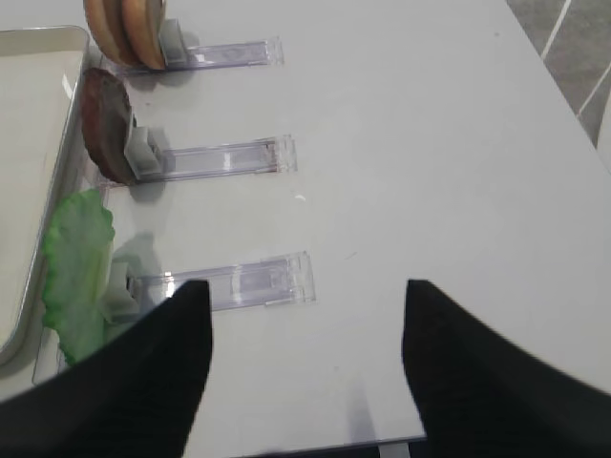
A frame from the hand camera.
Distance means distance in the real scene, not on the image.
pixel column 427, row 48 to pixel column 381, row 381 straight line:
36.3 centimetres
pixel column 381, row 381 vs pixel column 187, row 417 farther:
Pixel column 381, row 381
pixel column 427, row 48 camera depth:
51.2 centimetres
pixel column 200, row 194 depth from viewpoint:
40.2 centimetres
